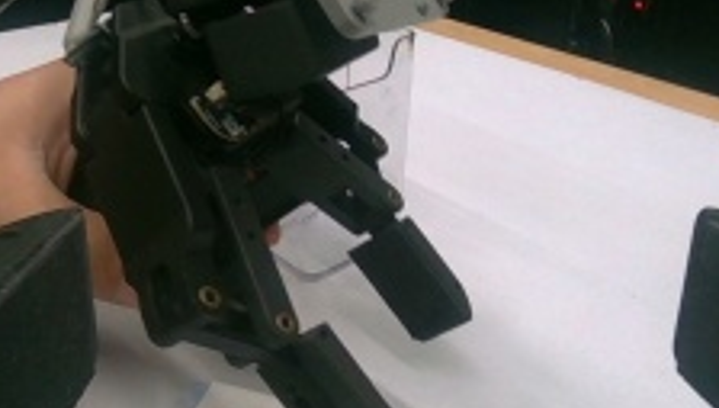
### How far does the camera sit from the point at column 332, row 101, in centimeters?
around 23.2 centimeters

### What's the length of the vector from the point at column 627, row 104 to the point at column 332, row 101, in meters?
around 0.335 meters

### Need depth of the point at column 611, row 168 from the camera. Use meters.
around 0.416 meters

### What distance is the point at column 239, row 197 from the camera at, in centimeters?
around 17.8 centimeters

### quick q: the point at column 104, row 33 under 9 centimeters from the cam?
no

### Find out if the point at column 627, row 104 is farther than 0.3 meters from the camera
yes

